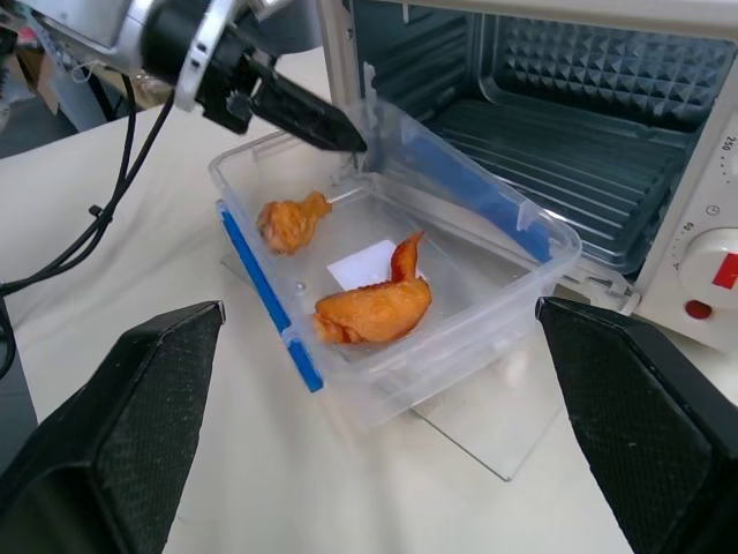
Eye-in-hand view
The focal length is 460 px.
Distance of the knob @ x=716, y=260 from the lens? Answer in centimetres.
22.0 cm.
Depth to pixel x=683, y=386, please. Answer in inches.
2.5 in.
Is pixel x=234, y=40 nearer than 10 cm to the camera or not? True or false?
False.
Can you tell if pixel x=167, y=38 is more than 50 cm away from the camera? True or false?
False.
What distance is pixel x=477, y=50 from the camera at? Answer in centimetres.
44.5 cm.
